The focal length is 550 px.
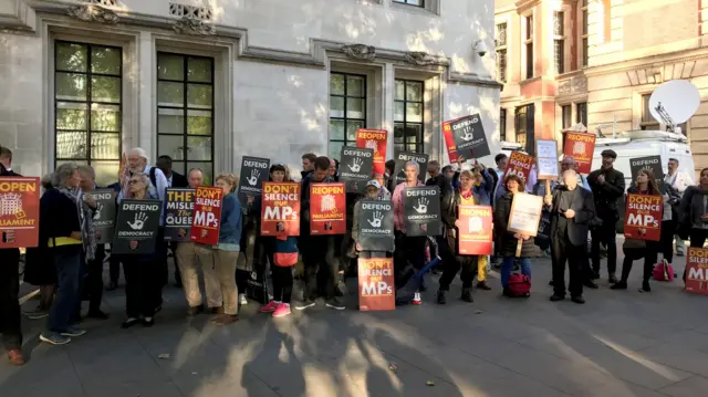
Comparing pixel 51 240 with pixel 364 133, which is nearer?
pixel 51 240

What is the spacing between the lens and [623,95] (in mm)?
25750

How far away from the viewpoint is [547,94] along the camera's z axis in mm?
31062

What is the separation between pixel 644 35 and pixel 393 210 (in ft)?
76.3

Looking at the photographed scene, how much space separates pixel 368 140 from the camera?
8797 mm

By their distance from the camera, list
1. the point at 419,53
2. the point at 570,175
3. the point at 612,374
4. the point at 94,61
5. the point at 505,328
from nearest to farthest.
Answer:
the point at 612,374 → the point at 505,328 → the point at 570,175 → the point at 94,61 → the point at 419,53

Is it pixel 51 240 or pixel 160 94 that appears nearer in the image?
pixel 51 240

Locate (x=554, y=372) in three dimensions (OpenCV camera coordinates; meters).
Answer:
(1.77, 1.53, 4.81)

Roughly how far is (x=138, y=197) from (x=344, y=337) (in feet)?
9.27

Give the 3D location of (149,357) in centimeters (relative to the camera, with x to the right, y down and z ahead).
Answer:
(-192, 150, 514)

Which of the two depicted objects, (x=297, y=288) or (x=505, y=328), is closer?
(x=505, y=328)

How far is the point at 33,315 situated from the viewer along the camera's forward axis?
6570 mm

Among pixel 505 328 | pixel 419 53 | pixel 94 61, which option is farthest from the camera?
pixel 419 53

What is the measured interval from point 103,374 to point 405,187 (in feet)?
13.9

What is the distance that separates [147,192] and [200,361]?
2.30 m

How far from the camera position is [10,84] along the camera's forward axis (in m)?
8.91

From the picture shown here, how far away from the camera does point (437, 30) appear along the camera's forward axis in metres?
13.2

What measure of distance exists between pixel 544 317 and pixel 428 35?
8.40m

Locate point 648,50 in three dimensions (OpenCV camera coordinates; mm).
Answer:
(13257, -6666, 24594)

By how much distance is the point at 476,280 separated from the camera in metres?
8.88

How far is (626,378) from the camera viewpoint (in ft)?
15.3

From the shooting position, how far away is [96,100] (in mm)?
10141

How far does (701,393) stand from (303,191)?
15.4ft
